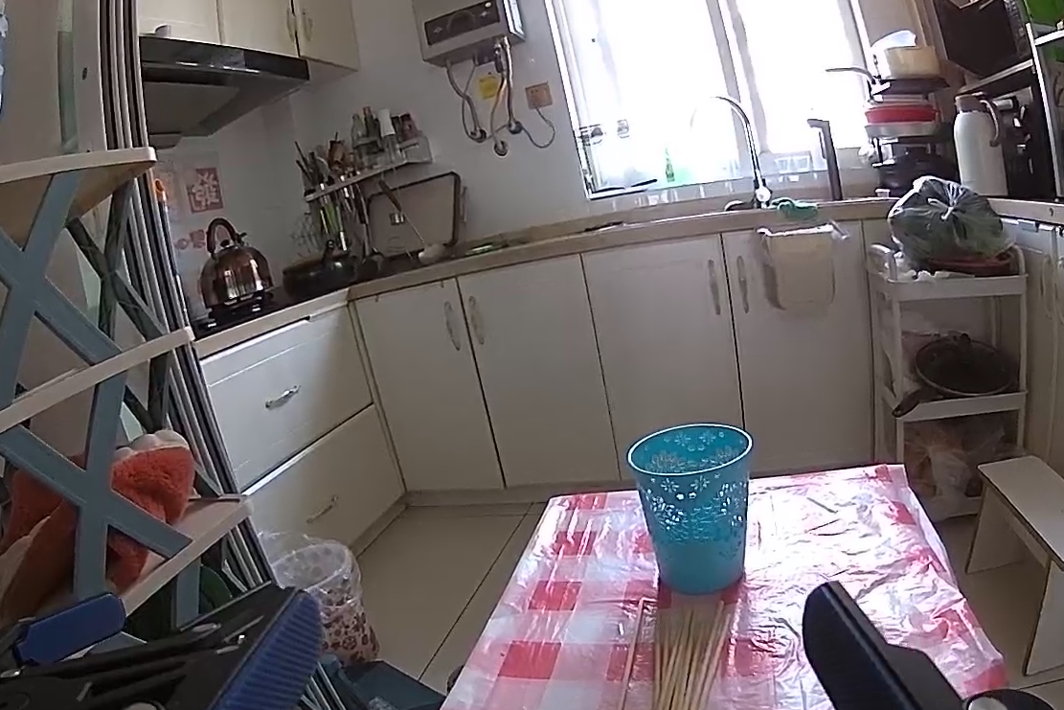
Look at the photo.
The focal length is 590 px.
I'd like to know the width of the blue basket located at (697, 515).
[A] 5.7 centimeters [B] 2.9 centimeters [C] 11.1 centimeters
[C] 11.1 centimeters
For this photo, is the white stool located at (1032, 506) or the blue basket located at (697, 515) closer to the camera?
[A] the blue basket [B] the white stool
[A] the blue basket
